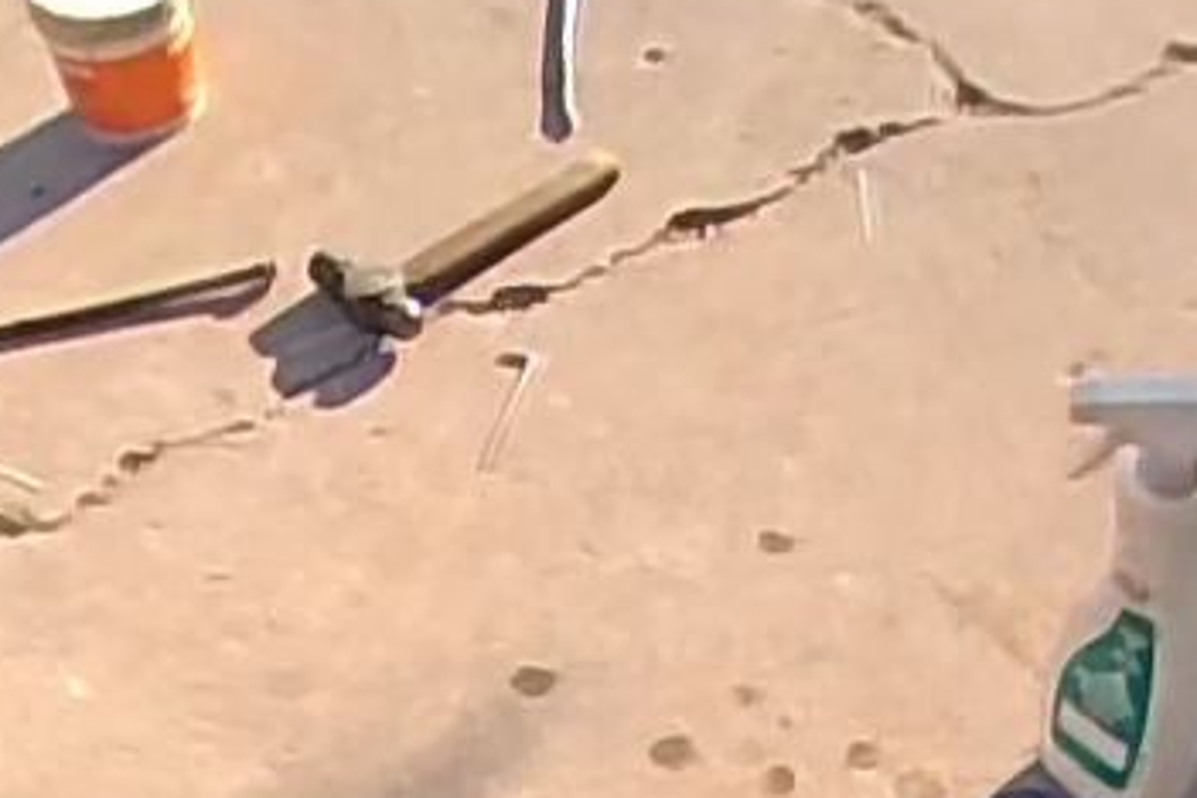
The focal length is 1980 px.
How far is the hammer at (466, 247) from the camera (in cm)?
151.2
